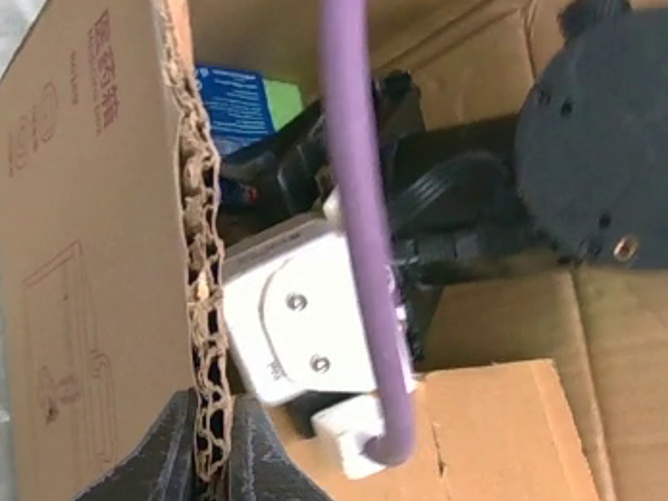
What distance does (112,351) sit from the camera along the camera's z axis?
185 mm

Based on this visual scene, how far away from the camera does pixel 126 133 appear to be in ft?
0.61

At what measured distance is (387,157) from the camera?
268mm

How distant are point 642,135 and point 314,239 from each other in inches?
3.27

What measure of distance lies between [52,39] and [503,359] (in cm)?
22.7

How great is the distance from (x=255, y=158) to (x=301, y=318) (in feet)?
0.45

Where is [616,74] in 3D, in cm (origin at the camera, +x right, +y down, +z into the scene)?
(6.6, -4.1, 18.8)

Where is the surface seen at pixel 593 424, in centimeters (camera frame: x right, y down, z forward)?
(10.4, 7.0, 30.9)

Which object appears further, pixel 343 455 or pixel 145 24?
pixel 343 455

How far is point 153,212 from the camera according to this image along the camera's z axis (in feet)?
0.54

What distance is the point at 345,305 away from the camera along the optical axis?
0.662ft

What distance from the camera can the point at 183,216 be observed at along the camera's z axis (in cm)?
15.0

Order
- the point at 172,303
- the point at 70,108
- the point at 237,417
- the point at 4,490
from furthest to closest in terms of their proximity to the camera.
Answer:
1. the point at 4,490
2. the point at 70,108
3. the point at 172,303
4. the point at 237,417

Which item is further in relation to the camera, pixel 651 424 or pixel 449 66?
pixel 449 66

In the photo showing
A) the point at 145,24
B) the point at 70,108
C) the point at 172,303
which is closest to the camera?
the point at 172,303

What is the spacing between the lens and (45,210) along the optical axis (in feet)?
0.80

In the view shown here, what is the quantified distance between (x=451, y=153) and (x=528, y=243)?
3.9 cm

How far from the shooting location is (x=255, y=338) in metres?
0.20

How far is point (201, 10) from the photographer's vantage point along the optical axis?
1.083 ft

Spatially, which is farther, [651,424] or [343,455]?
[651,424]

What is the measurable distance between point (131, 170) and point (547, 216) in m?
0.10

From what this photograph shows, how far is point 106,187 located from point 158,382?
0.203ft

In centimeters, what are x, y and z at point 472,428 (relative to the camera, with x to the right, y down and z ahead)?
(4.7, 6.1, 26.1)
